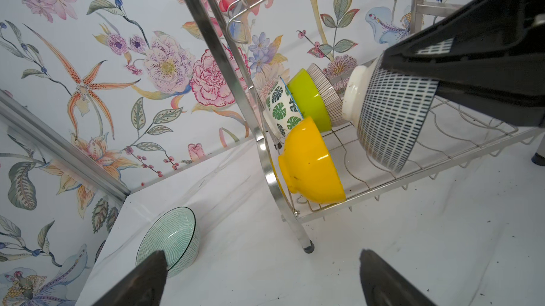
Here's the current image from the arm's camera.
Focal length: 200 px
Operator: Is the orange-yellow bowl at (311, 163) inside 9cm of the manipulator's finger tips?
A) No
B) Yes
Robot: A
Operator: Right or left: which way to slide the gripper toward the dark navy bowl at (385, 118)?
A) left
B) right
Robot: B
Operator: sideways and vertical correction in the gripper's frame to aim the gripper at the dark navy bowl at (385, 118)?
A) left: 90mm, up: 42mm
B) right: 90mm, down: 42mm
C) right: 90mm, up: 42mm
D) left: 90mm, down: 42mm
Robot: C
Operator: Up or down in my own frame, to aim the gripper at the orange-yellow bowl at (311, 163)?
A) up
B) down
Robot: B
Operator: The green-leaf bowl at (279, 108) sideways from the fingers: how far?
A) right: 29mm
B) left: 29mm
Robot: A
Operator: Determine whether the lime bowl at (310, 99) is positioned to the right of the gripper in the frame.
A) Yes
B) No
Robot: A
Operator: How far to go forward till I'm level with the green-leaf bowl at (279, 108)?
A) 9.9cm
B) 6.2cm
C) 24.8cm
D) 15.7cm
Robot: C
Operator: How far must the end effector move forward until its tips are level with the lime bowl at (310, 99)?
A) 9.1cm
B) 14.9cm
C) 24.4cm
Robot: C
